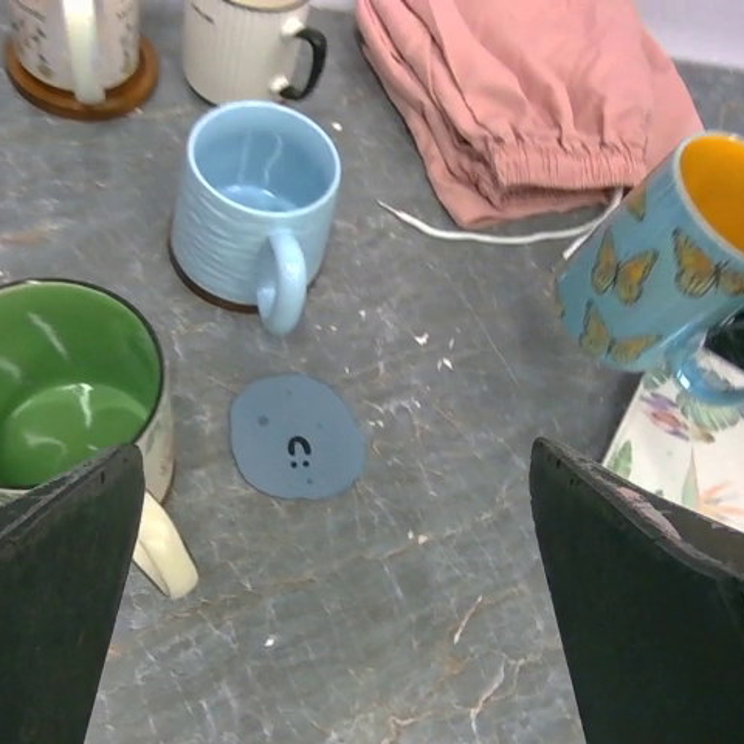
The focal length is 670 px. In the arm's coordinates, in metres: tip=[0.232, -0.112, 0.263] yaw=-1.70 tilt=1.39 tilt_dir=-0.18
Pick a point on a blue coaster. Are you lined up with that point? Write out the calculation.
Blue coaster: at (296, 437)
Where the gripper would land if lowered straight down: (224, 625)
Error right in the image ~ 0.037 m
Error up in the image ~ 0.113 m
Image right, in the arm's axes = (cos(yaw), sin(yaw)) = (cos(-1.70), sin(-1.70)) = (-0.129, -0.992)
Image up, in the arm's axes = (-sin(yaw), cos(yaw)) = (0.992, -0.129)
Move = error right * image right + error up * image up = 0.037 * (-0.129, -0.992) + 0.113 * (0.992, -0.129) = (0.107, -0.051) m
New position = tip + move = (0.232, -0.112) + (0.107, -0.051) = (0.339, -0.163) m
Length of the move = sqrt(0.107**2 + (-0.051)**2) = 0.119 m
Lined up (within 0.02 m)? 0.119 >= 0.02, so no
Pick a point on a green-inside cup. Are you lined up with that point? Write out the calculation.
Green-inside cup: at (37, 378)
Where the gripper would land if lowered straight down: (224, 625)
Error right in the image ~ -0.112 m
Error up in the image ~ 0.118 m
Image right, in the arm's axes = (cos(yaw), sin(yaw)) = (cos(-1.70), sin(-1.70)) = (-0.129, -0.992)
Image up, in the arm's axes = (-sin(yaw), cos(yaw)) = (0.992, -0.129)
Move = error right * image right + error up * image up = -0.112 * (-0.129, -0.992) + 0.118 * (0.992, -0.129) = (0.132, 0.096) m
New position = tip + move = (0.232, -0.112) + (0.132, 0.096) = (0.364, -0.016) m
Length of the move = sqrt(0.132**2 + 0.096**2) = 0.163 m
Lined up (within 0.02 m)? 0.163 >= 0.02, so no
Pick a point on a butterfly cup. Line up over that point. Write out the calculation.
Butterfly cup: at (702, 247)
Where the gripper would land if lowered straight down: (224, 625)
Error right in the image ~ 0.187 m
Error up in the image ~ 0.139 m
Image right, in the arm's axes = (cos(yaw), sin(yaw)) = (cos(-1.70), sin(-1.70)) = (-0.129, -0.992)
Image up, in the arm's axes = (-sin(yaw), cos(yaw)) = (0.992, -0.129)
Move = error right * image right + error up * image up = 0.187 * (-0.129, -0.992) + 0.139 * (0.992, -0.129) = (0.114, -0.203) m
New position = tip + move = (0.232, -0.112) + (0.114, -0.203) = (0.346, -0.315) m
Length of the move = sqrt(0.114**2 + (-0.203)**2) = 0.233 m
Lined up already (within 0.02 m)? 0.233 >= 0.02, so no
